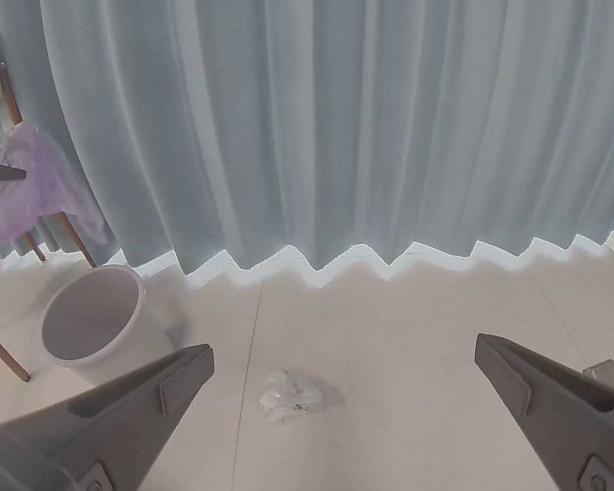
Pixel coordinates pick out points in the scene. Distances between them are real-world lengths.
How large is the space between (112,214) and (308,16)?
27.48 inches

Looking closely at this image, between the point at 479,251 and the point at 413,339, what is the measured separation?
0.391 meters

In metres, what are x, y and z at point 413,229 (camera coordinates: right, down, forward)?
(0.292, -0.041, 0.752)

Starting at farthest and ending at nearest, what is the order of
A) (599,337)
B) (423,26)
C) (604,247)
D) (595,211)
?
1. (604,247)
2. (595,211)
3. (599,337)
4. (423,26)

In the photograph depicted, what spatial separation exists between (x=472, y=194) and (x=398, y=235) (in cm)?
21.8

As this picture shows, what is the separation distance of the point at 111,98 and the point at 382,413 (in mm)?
913

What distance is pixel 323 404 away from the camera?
0.515m

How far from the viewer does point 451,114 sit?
51.0 centimetres

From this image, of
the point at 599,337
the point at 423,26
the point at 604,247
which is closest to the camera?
the point at 423,26

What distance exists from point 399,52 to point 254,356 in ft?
2.304

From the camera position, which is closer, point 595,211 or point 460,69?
point 460,69

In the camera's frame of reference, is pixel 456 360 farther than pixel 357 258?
No

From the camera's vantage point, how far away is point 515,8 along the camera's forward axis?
324 mm

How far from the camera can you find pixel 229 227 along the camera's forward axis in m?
0.696

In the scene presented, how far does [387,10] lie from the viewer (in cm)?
39.2

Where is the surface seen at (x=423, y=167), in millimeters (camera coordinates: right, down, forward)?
(271, -180, 614)

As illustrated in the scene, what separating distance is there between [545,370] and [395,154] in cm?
57.8

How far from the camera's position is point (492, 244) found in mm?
748

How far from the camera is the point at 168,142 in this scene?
0.599m

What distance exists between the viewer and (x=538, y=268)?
706 millimetres

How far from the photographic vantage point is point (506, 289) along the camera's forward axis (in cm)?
68.1

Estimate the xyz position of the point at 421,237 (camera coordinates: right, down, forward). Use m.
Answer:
(0.326, -0.018, 0.774)

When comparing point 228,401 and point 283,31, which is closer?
point 283,31
